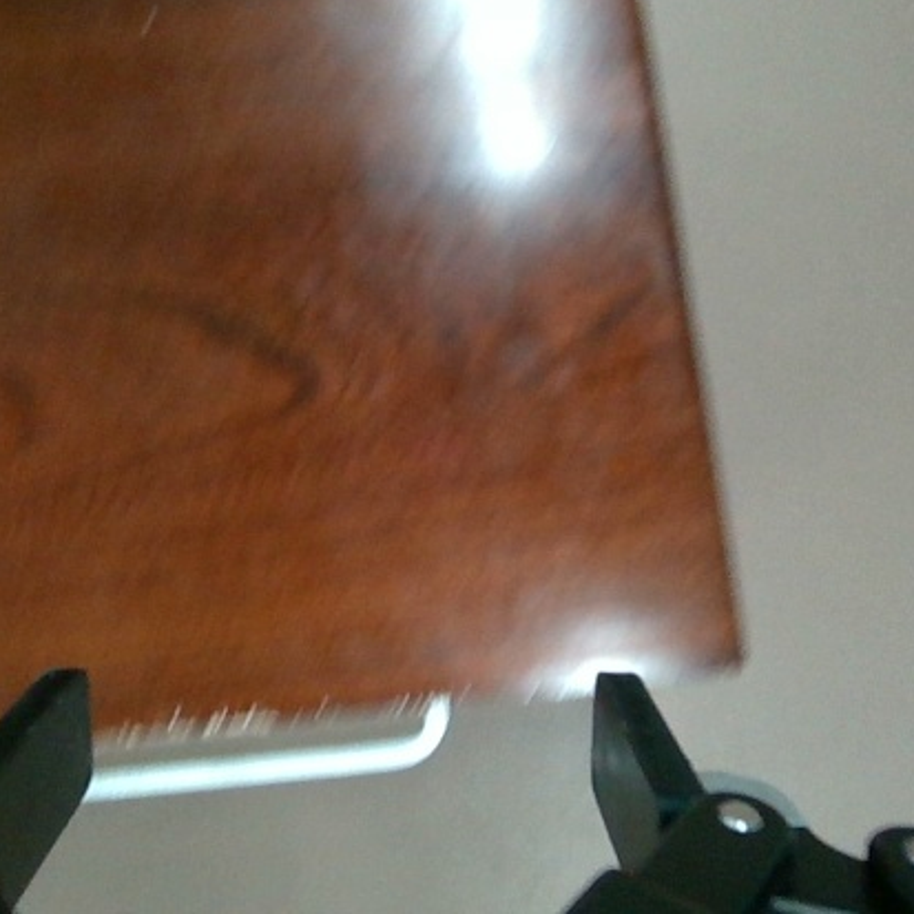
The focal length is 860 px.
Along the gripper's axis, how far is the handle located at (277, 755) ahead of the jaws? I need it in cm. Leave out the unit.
15.4
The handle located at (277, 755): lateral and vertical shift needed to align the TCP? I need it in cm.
left: 3.4 and down: 9.0
